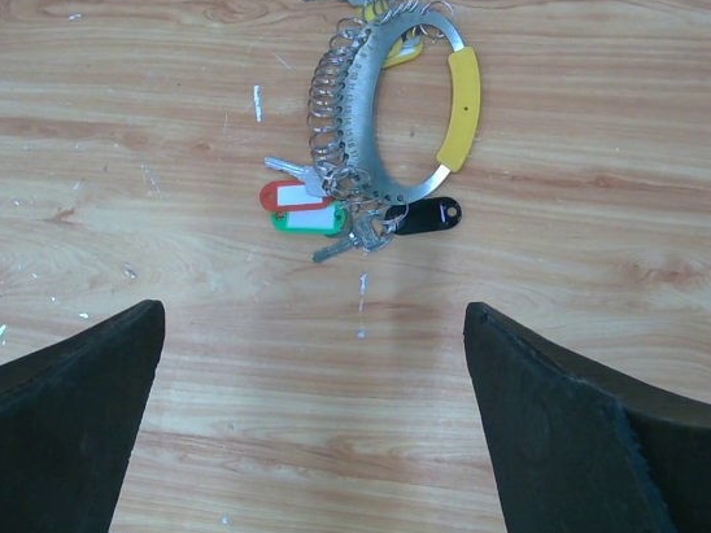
the spot at pixel 645,473 depth estimate: 7 centimeters
deeper object, the spot at pixel 598,114 vs the spot at pixel 663,441: the spot at pixel 598,114
camera range to the spot at pixel 616,481: 7 centimeters
est. distance the spot at pixel 9,152 to the spot at pixel 598,114: 41 centimeters
